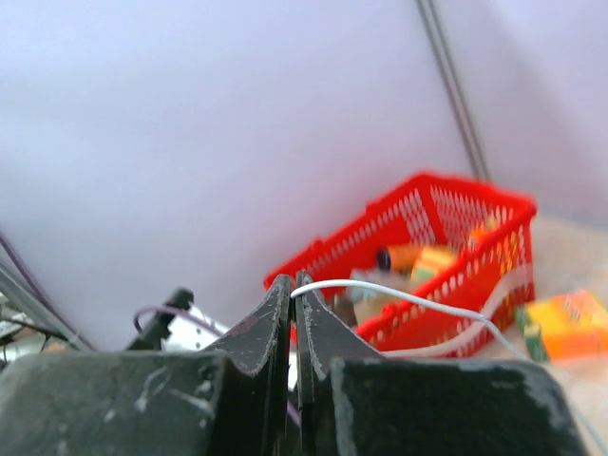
What depth would a depth sensor at the camera report for point (446, 192) (inches)? Answer: Relative to the camera, point (446, 192) sits at a depth of 31.2 inches.
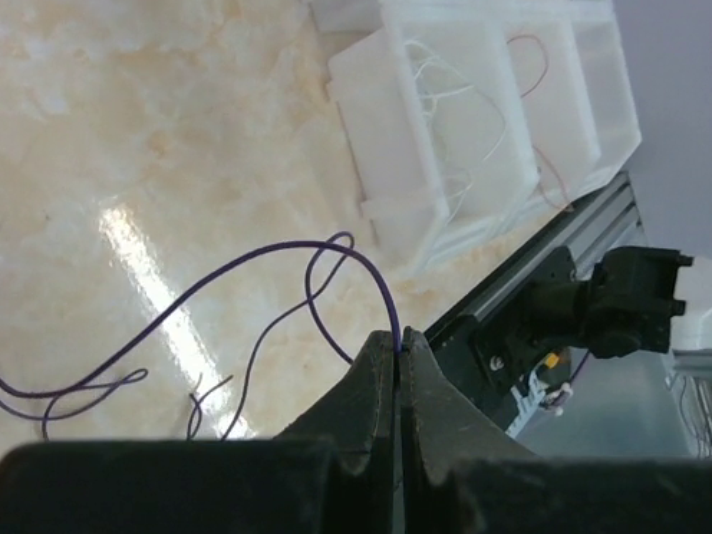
What depth would a depth sensor at the camera report for point (63, 422) (inches)? Answer: Relative to the camera, point (63, 422) sits at a depth of 11.4 inches.
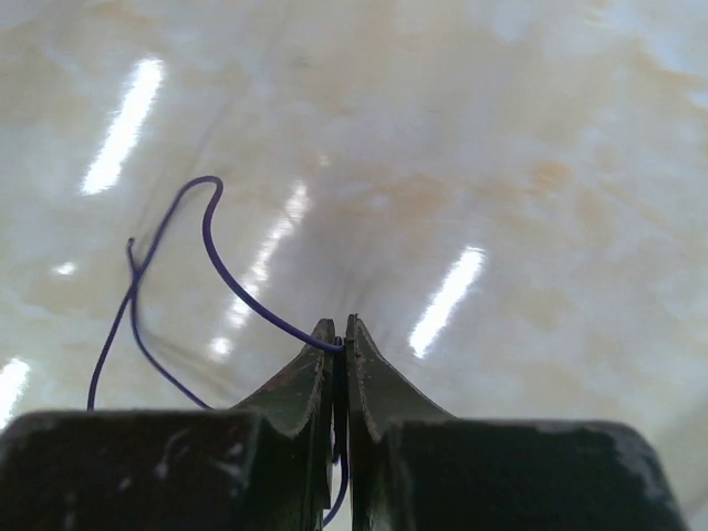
What depth would a depth sensor at the camera report for the counter near (499, 133) (inches)? Answer: Relative to the camera, the counter near (499, 133) sits at a depth of 6.0 inches.
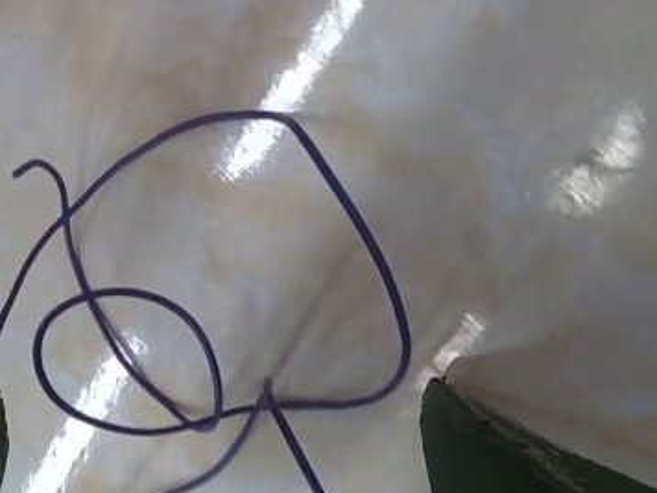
What depth would a depth sensor at the camera report for point (294, 268) (inches)? Answer: Relative to the camera, point (294, 268) sits at a depth of 6.6 inches.
